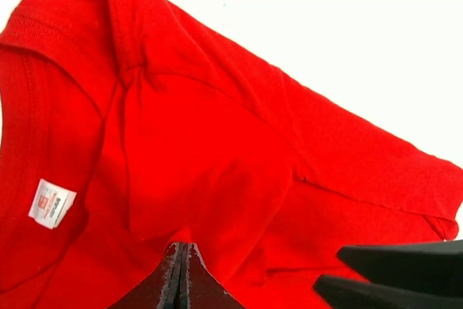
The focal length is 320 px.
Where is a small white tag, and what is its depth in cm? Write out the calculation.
Position in the image: (52, 203)
Opposite edges: (42, 225), (58, 186)
Size in pixels = √((58 − 42)² + (225 − 186)²) = 42 px
Actual size ≈ 2.7 cm
Distance = focal length × actual size / size in pixels = 320 × 2.7 / 42 = 20.6 cm
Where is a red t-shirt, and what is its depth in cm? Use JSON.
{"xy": [206, 182], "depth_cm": 26.4}
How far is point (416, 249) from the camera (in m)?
0.196
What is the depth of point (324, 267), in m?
0.365
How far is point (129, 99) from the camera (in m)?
0.222
